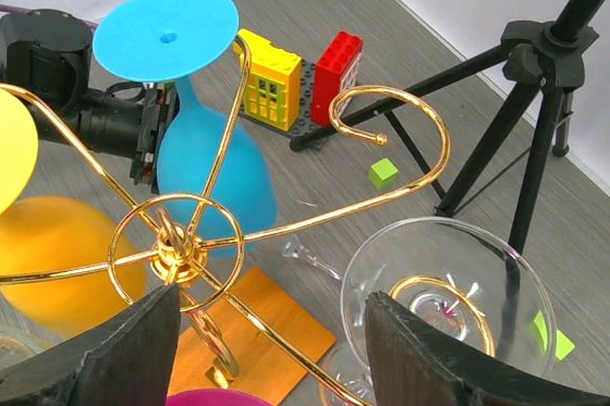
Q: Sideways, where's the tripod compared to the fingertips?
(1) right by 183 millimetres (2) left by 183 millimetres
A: 1
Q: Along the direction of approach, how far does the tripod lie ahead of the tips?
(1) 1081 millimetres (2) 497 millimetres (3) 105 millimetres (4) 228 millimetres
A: 4
